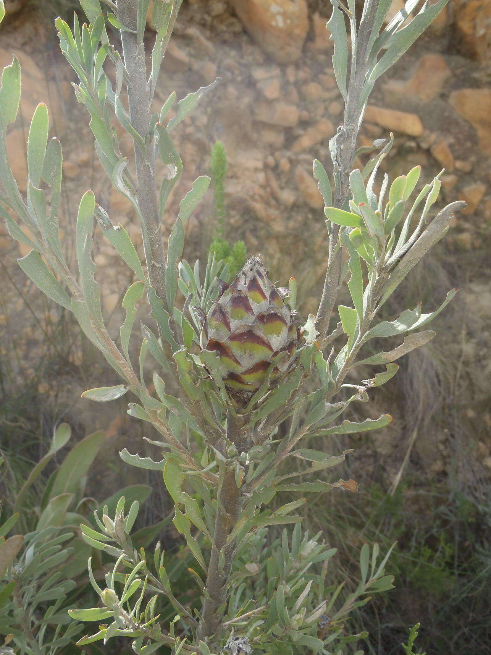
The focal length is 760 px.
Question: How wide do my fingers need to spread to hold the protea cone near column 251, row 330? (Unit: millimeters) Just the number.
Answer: 28

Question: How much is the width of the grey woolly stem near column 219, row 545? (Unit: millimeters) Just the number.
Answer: 7

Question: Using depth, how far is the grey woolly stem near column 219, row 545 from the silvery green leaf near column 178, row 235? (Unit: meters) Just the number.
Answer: 0.117

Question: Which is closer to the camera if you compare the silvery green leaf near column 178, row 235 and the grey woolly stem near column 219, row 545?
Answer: silvery green leaf

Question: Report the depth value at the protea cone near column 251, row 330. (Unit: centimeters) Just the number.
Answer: 22.7

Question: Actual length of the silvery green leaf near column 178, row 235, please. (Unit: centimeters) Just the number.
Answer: 4.2

